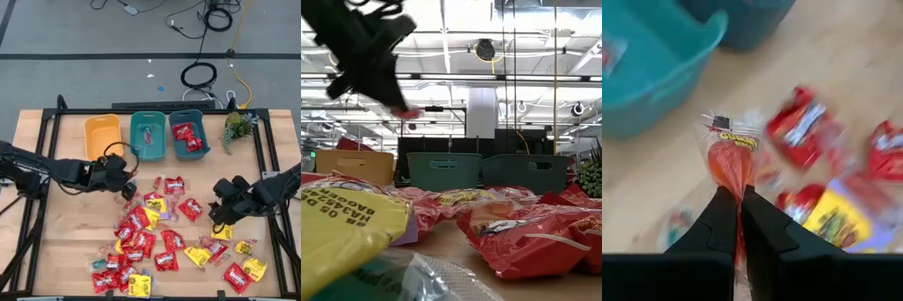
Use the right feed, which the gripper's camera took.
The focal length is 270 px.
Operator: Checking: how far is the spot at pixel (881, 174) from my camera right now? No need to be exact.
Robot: 30 cm
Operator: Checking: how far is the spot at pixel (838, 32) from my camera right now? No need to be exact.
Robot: 39 cm
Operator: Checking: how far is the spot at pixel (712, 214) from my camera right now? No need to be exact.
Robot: 8 cm
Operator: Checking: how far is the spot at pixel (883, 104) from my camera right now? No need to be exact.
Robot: 36 cm
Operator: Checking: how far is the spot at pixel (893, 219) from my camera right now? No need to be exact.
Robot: 28 cm
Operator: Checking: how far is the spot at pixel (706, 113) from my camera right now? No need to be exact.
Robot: 27 cm
